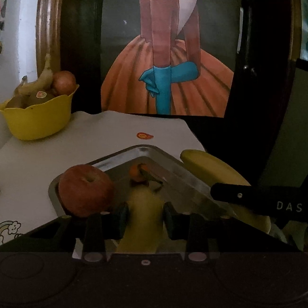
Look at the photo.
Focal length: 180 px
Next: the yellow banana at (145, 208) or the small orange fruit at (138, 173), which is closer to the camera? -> yellow banana
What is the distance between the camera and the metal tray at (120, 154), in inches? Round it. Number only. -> 12
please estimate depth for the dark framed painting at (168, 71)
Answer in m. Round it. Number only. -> 0.69
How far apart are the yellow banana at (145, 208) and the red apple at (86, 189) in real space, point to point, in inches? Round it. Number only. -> 4
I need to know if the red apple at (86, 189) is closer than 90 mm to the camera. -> No.
